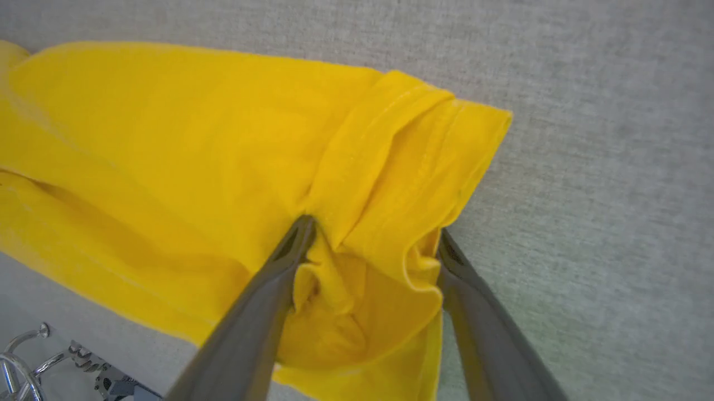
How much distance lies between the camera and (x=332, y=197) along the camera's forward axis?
0.09 meters

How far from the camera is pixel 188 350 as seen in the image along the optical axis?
142 mm

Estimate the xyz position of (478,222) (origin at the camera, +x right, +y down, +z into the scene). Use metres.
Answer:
(0.040, 0.008, 0.090)

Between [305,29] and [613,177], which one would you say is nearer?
[613,177]

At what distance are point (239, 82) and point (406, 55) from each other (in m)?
0.06

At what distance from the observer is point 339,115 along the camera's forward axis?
94 millimetres

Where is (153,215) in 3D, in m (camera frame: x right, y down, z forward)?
(-0.090, 0.008, 0.119)

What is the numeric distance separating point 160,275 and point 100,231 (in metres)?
0.04

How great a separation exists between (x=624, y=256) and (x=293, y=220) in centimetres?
10.6

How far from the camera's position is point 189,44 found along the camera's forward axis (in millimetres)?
114

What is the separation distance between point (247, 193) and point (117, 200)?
0.07 m

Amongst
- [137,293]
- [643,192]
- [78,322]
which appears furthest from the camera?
[78,322]

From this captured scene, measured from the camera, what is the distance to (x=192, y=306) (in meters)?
0.11

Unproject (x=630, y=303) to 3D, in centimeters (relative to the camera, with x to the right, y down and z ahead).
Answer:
(8.3, 3.2, 8.0)

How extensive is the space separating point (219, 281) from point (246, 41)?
0.10 metres

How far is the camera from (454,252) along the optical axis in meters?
0.08

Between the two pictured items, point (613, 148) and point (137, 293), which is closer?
point (613, 148)

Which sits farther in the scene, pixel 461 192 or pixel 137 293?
pixel 137 293

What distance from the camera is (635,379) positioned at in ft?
0.27

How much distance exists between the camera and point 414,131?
0.275 feet

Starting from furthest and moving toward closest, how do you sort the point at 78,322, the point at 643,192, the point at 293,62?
the point at 78,322, the point at 293,62, the point at 643,192

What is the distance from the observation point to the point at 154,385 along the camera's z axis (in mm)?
163
